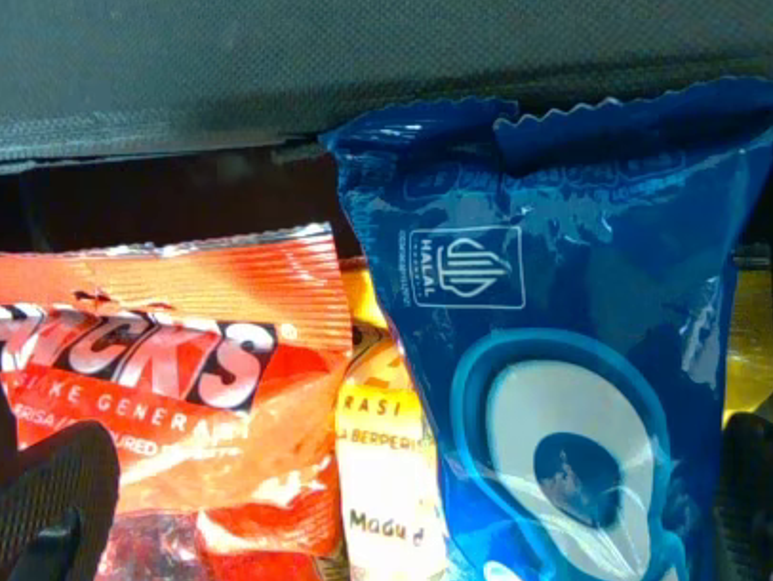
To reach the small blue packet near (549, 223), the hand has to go right.
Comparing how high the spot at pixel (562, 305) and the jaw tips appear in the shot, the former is higher.
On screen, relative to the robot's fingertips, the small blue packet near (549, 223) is higher.
